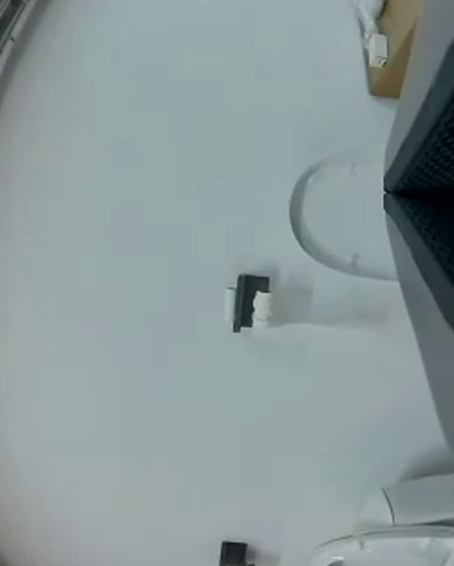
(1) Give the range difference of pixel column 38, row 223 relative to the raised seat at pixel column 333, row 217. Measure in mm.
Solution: approx. 322 mm
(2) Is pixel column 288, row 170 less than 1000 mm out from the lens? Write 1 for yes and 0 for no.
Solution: 1
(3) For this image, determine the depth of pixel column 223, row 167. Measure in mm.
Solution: approx. 887 mm
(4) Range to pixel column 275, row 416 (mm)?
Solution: approx. 931 mm
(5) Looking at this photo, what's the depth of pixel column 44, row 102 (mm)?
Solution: approx. 964 mm
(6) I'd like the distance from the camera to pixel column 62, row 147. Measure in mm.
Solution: approx. 961 mm
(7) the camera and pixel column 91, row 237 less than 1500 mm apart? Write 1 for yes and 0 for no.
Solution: 1
